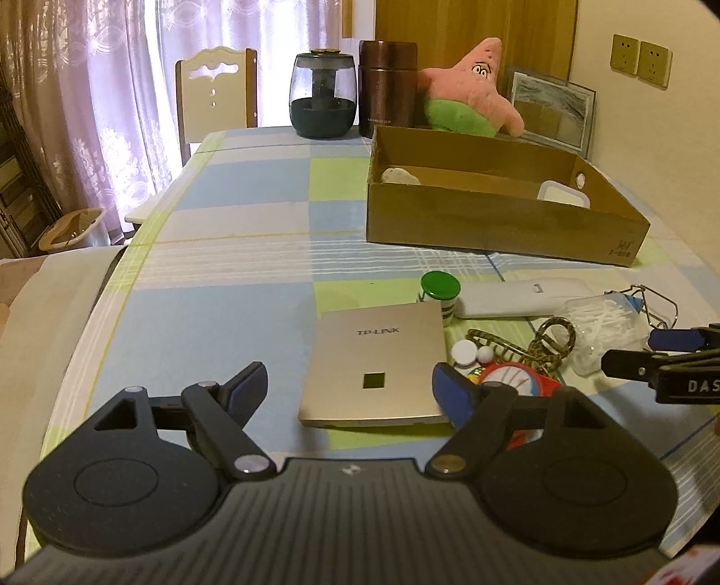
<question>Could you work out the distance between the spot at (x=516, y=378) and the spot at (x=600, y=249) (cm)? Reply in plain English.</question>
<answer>As the crow flies, the spot at (x=516, y=378) to the spot at (x=600, y=249) is 25.2 cm.</answer>
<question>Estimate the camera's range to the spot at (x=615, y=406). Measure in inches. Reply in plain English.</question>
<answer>In camera coordinates, the spot at (x=615, y=406) has a depth of 7.2 in.</answer>
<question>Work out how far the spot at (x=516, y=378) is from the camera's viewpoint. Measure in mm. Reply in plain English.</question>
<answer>The camera is separated from the spot at (x=516, y=378) by 161 mm.</answer>
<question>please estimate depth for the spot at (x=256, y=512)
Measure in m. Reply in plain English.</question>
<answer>The camera sees the spot at (x=256, y=512) at a depth of 0.046 m.</answer>
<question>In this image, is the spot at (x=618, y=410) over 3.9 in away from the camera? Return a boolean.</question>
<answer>True</answer>
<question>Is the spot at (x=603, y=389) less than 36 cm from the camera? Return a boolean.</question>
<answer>True</answer>
